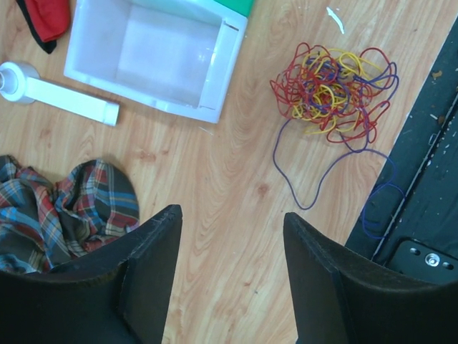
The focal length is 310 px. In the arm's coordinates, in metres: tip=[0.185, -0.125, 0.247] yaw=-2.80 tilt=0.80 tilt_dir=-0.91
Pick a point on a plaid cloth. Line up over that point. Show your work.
Plaid cloth: pixel (16, 222)
Where the gripper would land: (295, 168)
Offset right in the picture: about -0.378 m
Offset up in the picture: about -0.086 m
Picture right, in the arm's axes = (cos(yaw), sin(yaw)) = (cos(-2.80), sin(-2.80)) = (-0.942, -0.335)
Picture up, in the arm's axes = (-sin(yaw), cos(yaw)) = (0.335, -0.942)
Move = offset right * picture right + offset up * picture up = -0.378 * (-0.942, -0.335) + (-0.086) * (0.335, -0.942) = (0.327, 0.208) m
Goal = tip + move = (0.185, -0.125) + (0.327, 0.208) = (0.512, 0.083) m
Length of the move = sqrt(0.327^2 + 0.208^2) = 0.388 m
Already lined up (within 0.02 m)? 0.388 >= 0.02, so no
